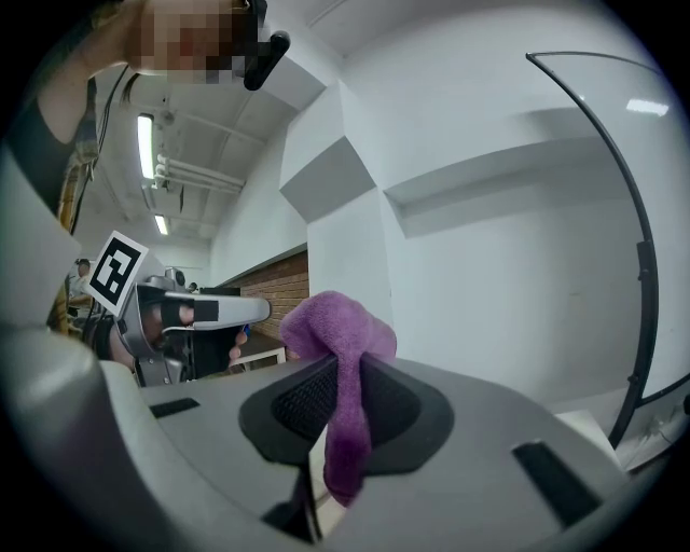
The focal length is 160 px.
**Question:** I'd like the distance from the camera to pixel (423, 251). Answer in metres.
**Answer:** Estimated at 0.597 metres.

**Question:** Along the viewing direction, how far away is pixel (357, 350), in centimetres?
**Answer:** Close to 10.1 centimetres.

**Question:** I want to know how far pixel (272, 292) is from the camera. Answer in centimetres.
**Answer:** Pixel (272, 292) sits about 143.4 centimetres away.

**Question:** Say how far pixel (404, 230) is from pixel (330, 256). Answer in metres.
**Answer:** approx 0.325 metres

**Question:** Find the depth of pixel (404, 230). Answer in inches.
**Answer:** Close to 25.3 inches.

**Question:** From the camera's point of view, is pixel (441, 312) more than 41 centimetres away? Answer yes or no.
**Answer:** Yes.

